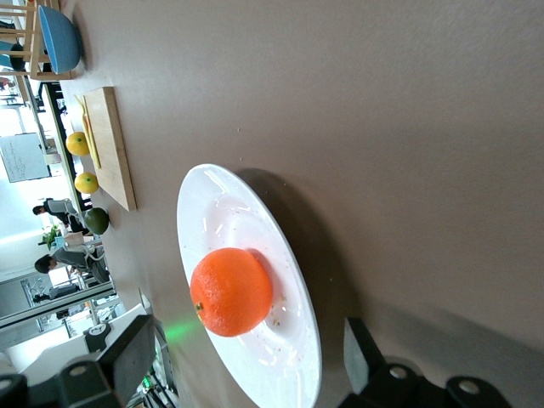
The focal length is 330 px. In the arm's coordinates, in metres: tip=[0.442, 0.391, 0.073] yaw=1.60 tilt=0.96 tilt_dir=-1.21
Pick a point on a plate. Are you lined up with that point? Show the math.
Plate: pixel (273, 360)
Spot straight below the gripper: (355, 271)
Error right in the image ≈ -0.071 m
Error up in the image ≈ -0.127 m
Image right, in the arm's axes = (cos(yaw), sin(yaw)) = (cos(1.60), sin(1.60)) = (-0.029, 1.000)
Image up, in the arm's axes = (-sin(yaw), cos(yaw)) = (-1.000, -0.029)
Move = error right * image right + error up * image up = -0.071 * (-0.029, 1.000) + (-0.127) * (-1.000, -0.029) = (0.129, -0.067) m
New position = tip + move = (0.442, 0.391) + (0.129, -0.067) = (0.571, 0.324) m
Length of the move = sqrt(0.129^2 + (-0.067)^2) = 0.145 m
Lined up (within 0.02 m)? 0.145 >= 0.02, so no
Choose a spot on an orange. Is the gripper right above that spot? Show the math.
Orange: pixel (231, 286)
Spot straight below the gripper: (355, 271)
Error right in the image ≈ -0.083 m
Error up in the image ≈ -0.039 m
Image right, in the arm's axes = (cos(yaw), sin(yaw)) = (cos(1.60), sin(1.60)) = (-0.029, 1.000)
Image up, in the arm's axes = (-sin(yaw), cos(yaw)) = (-1.000, -0.029)
Move = error right * image right + error up * image up = -0.083 * (-0.029, 1.000) + (-0.039) * (-1.000, -0.029) = (0.041, -0.082) m
New position = tip + move = (0.442, 0.391) + (0.041, -0.082) = (0.483, 0.309) m
Length of the move = sqrt(0.041^2 + (-0.082)^2) = 0.092 m
Lined up (within 0.02 m)? 0.092 >= 0.02, so no
